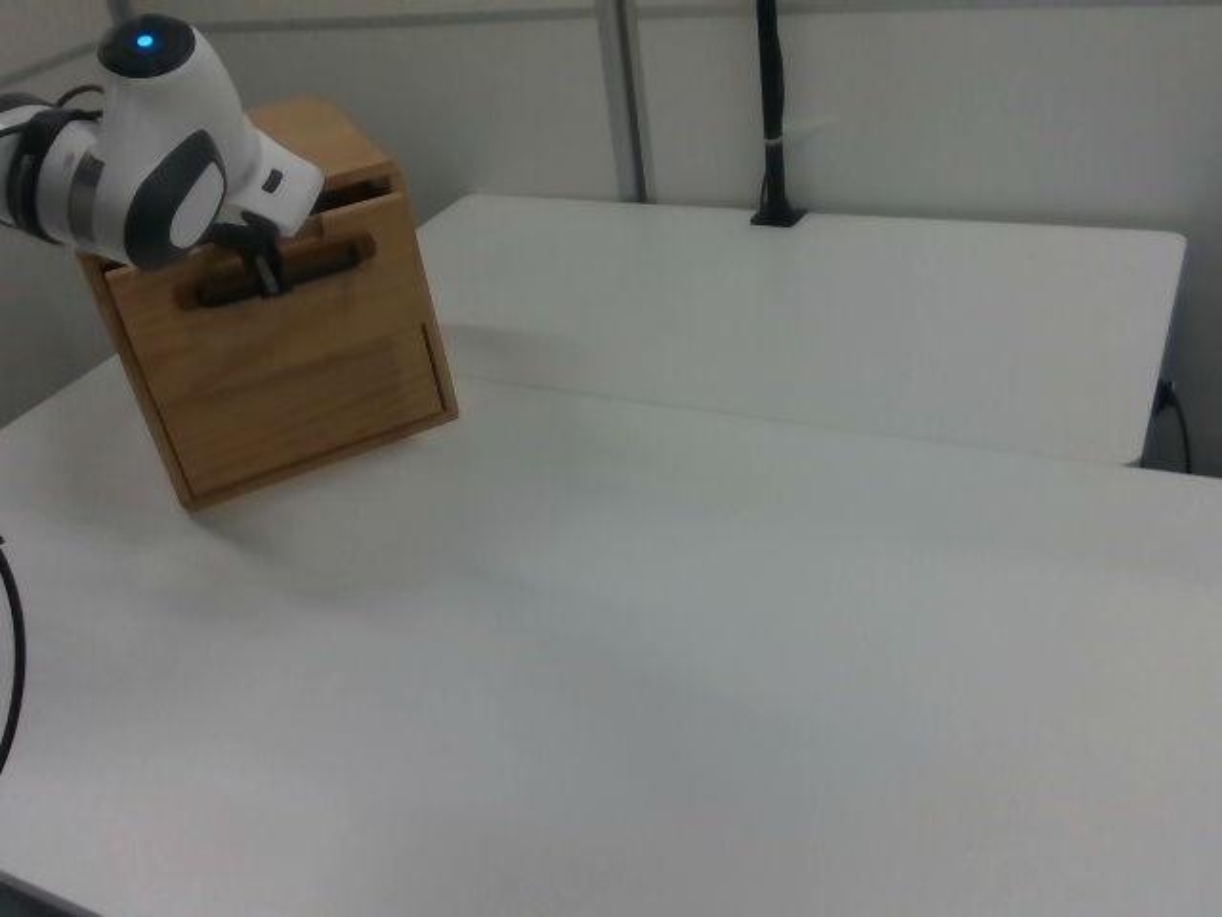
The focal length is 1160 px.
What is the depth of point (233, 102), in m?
0.901
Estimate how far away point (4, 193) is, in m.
0.854
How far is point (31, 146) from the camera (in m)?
0.846
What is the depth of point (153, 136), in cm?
84.1
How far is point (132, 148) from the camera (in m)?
0.838
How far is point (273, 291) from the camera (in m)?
1.074
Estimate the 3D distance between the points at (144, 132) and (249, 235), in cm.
19.4
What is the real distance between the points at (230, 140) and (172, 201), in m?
0.089
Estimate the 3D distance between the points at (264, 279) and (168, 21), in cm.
26.5
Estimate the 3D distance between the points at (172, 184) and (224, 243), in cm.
18.6
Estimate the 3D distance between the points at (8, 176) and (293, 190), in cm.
21.5
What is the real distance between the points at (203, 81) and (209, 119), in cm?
3.1
